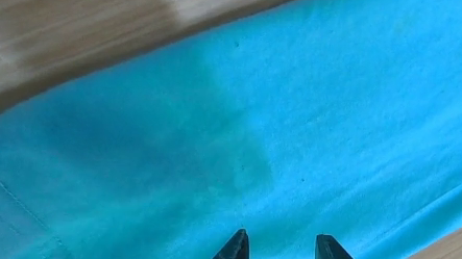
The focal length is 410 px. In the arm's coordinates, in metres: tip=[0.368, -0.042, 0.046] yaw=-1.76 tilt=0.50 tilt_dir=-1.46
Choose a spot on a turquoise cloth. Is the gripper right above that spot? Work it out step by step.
Turquoise cloth: pixel (369, 112)
Going straight down, the gripper lands at: (251, 191)
Offset right in the picture ~ 0.055 m
Offset up in the picture ~ 0.024 m
Picture right, in the arm's axes = (cos(yaw), sin(yaw)) = (cos(-1.76), sin(-1.76)) = (-0.188, -0.982)
Picture up, in the arm's axes = (-sin(yaw), cos(yaw)) = (0.982, -0.188)
Move = offset right * picture right + offset up * picture up = 0.055 * (-0.188, -0.982) + 0.024 * (0.982, -0.188) = (0.013, -0.059) m
New position = tip + move = (0.368, -0.042) + (0.013, -0.059) = (0.381, -0.101) m
Distance to move = sqrt(0.013**2 + (-0.059)**2) = 0.060 m
Lined up (within 0.02 m)? 0.060 >= 0.02, so no
